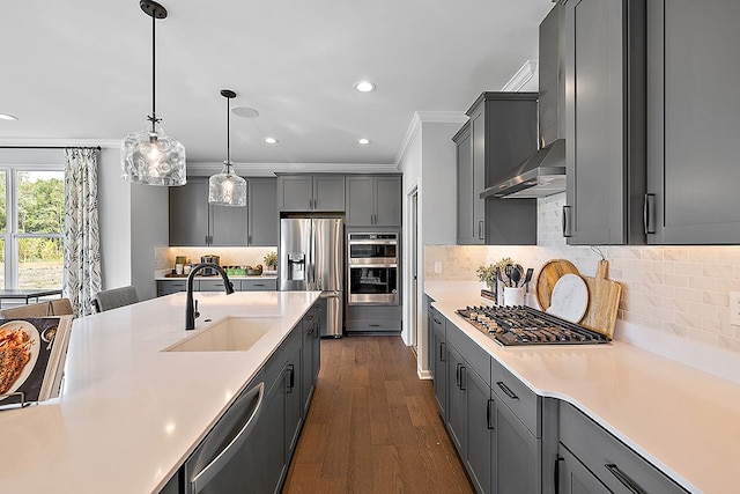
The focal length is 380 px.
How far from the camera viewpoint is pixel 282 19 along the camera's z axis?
2115mm

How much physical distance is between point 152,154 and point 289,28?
1063 mm

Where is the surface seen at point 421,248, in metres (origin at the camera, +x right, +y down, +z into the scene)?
(0.50, 0.01, 3.70)

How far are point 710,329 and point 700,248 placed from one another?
291 mm

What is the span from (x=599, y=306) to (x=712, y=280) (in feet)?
1.97

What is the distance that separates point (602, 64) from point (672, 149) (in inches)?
18.6

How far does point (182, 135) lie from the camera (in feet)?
14.3

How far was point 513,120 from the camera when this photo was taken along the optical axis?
103 inches

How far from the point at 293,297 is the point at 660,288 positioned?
251cm

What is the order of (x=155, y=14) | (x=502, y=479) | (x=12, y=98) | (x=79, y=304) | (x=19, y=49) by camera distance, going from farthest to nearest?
(x=79, y=304)
(x=12, y=98)
(x=19, y=49)
(x=155, y=14)
(x=502, y=479)

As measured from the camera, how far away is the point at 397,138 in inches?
173

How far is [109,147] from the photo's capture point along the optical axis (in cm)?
461

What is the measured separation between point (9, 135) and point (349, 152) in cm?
391

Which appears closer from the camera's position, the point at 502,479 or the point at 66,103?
the point at 502,479

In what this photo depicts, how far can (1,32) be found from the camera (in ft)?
7.45

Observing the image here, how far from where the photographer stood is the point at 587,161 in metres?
1.48

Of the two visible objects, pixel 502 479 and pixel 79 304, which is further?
pixel 79 304

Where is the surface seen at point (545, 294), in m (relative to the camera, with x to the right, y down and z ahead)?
(1.12, 0.30, 2.43)

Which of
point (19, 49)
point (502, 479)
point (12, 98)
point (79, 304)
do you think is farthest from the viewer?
point (79, 304)

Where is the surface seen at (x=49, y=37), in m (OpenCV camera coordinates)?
(-1.95, -1.27, 2.31)

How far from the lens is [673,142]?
3.64ft

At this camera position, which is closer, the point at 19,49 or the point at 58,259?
the point at 19,49

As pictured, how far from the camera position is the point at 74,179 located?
449 cm
